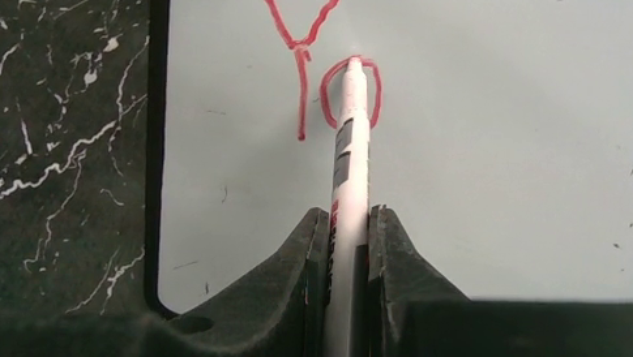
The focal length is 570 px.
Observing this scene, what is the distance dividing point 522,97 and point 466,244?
8.0cm

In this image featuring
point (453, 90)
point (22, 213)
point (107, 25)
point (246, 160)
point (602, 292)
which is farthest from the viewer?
point (107, 25)

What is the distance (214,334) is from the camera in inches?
2.74

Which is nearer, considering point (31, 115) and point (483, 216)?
point (483, 216)

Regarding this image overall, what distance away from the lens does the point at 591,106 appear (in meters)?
0.20

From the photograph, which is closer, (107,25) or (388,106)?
(388,106)

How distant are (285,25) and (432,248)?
125mm

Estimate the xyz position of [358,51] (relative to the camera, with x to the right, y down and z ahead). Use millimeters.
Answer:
(14, -43, 189)

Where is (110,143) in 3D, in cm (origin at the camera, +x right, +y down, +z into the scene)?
(-10.8, -1.9, 31.1)

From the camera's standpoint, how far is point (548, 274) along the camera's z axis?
26.3 cm

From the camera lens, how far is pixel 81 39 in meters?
0.32

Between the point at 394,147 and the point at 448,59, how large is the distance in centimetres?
4.2

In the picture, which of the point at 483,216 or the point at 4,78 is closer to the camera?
the point at 483,216

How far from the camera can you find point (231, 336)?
0.226 feet

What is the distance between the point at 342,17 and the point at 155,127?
0.261ft

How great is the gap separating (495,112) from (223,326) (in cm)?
15.7

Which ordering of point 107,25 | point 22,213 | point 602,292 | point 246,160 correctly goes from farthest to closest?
point 107,25 > point 22,213 > point 602,292 > point 246,160

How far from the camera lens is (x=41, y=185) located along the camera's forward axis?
0.30 m

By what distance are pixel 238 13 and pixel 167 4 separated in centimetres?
2.1

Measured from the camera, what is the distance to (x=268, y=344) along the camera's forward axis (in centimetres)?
6.5

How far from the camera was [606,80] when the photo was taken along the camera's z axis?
192 millimetres

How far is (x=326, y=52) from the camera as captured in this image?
190 mm

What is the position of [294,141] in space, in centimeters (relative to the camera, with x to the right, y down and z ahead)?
(-0.8, -1.4, 21.6)
